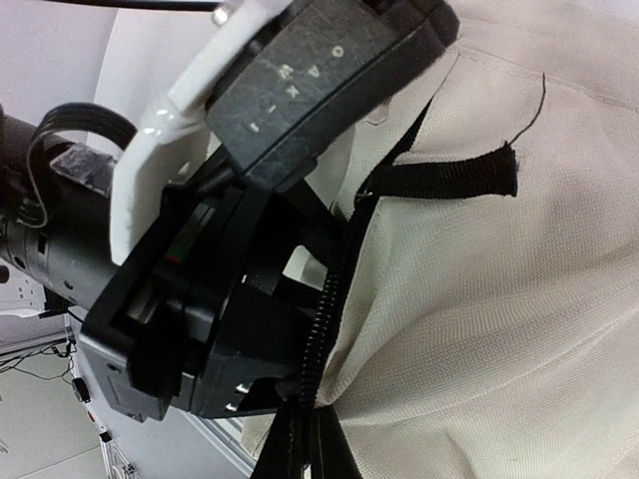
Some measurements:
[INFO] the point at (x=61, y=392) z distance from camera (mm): 1170
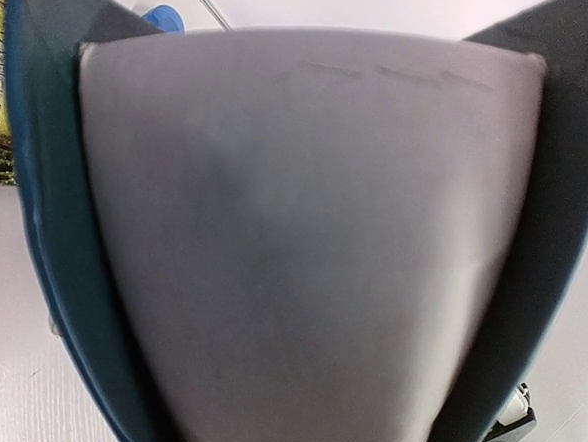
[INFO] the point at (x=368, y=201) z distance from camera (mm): 47
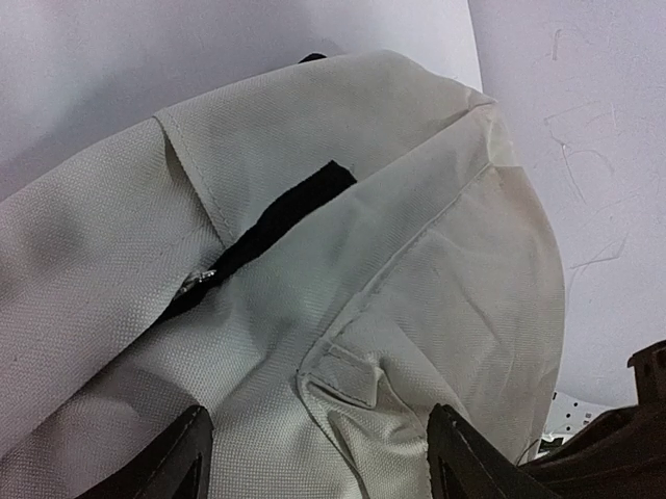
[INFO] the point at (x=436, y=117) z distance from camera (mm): 172
